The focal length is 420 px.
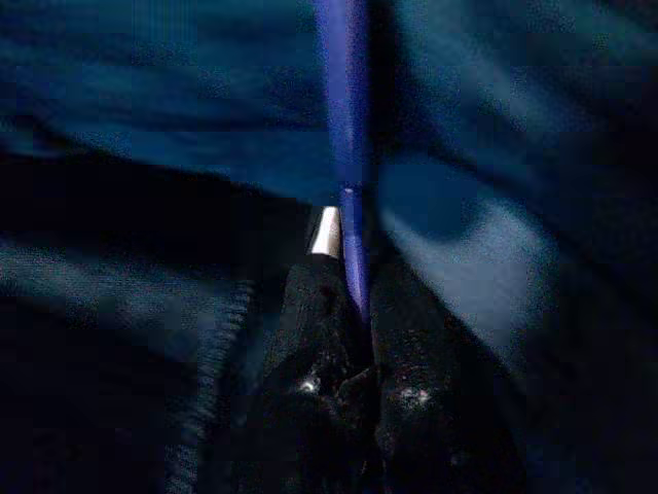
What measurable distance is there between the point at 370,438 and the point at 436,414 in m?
0.01

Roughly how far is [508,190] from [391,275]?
0.03 meters

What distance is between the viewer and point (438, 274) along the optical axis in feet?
0.24

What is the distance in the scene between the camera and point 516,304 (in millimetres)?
70

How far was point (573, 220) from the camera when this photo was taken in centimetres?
6.5

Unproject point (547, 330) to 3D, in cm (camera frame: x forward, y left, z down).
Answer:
(7.0, -3.7, 1.5)

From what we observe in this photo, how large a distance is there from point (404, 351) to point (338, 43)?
1.88 inches

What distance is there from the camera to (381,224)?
0.266ft

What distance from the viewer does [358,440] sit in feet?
0.20

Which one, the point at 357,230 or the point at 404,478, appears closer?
the point at 404,478

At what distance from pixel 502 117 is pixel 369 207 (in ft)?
0.10

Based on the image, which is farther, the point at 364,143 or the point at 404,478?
the point at 364,143

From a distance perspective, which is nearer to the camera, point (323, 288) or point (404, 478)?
point (404, 478)

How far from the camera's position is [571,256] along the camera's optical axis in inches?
2.69

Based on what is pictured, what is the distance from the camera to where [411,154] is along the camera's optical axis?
79mm

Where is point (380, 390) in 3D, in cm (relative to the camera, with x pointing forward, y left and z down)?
(6.2, -0.8, 2.2)

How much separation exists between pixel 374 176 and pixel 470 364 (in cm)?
3.8

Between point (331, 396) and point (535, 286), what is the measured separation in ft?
0.13

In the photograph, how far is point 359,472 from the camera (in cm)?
6.0

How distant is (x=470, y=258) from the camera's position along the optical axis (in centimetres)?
7.1

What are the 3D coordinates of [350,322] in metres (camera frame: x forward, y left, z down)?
(0.072, -0.004, 0.014)
